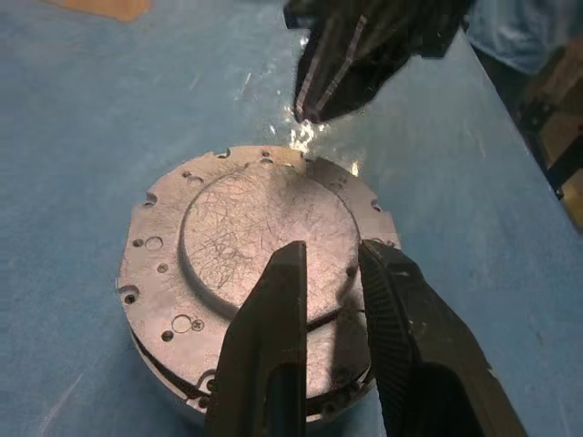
the point at 333,305-to-point at 568,417 depth gap - 3.7 cm
estimated depth of the round grey metal lid @ 263,242 - 11.2 cm
the point at 263,46 range from camera - 32.4 cm
the point at 516,160 observed depth - 26.1 cm
the point at 148,312 distance to camera - 9.9 cm
estimated depth of the point at 201,413 - 8.8 cm
est. distance the point at 567,251 to the round grey metal lid @ 263,242 - 19.0 cm
